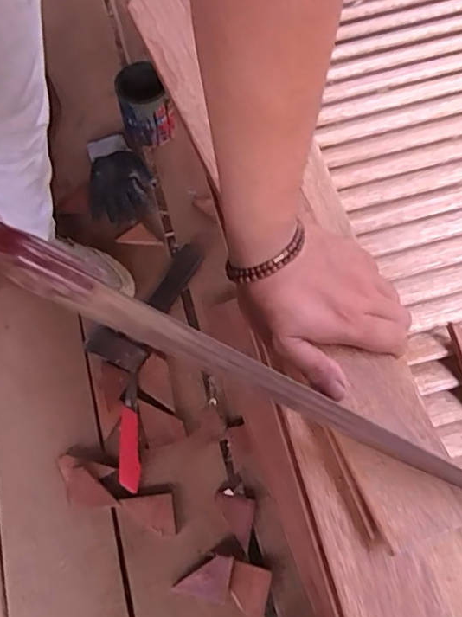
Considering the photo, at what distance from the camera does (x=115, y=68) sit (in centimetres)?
122.9

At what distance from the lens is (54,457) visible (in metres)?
0.888

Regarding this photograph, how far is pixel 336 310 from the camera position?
392 millimetres

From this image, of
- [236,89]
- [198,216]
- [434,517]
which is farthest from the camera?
[198,216]

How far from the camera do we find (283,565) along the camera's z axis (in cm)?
82.3

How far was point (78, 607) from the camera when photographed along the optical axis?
80.7cm

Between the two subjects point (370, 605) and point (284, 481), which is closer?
point (370, 605)

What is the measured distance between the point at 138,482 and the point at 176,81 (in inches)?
24.27

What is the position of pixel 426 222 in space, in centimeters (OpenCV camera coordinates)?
(17.7, -7.8, 51.1)

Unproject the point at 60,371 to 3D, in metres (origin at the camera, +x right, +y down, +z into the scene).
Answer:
(-0.306, 0.113, 0.957)

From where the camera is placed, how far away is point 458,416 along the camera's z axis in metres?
0.444

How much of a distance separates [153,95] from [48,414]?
61.7 centimetres

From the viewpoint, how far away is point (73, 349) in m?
0.974

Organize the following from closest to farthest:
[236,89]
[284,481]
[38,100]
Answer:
[236,89] → [38,100] → [284,481]

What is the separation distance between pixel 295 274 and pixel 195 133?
7.29 inches

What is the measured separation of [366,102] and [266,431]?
515mm

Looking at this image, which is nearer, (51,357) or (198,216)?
(51,357)

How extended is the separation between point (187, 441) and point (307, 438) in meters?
0.526

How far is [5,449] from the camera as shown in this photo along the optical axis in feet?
2.940

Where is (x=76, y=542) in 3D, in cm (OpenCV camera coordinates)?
(-24.4, 36.7, 84.2)

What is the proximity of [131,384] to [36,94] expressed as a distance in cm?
49.1

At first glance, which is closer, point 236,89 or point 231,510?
point 236,89

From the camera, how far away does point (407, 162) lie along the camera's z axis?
54.0 cm
